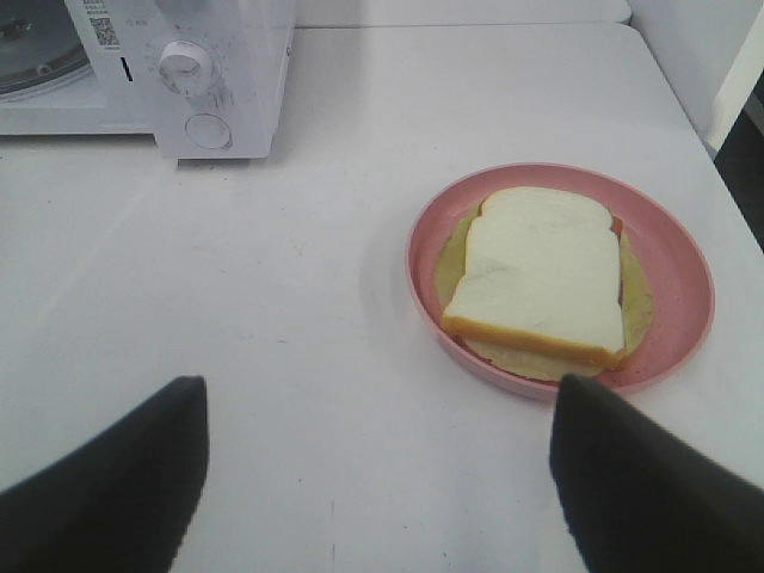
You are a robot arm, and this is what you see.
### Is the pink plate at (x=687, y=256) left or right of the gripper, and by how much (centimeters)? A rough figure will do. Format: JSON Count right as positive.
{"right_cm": 23}

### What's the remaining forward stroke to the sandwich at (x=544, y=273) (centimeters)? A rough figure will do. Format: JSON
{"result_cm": 26}

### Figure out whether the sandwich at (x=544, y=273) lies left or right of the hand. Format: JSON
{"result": "right"}

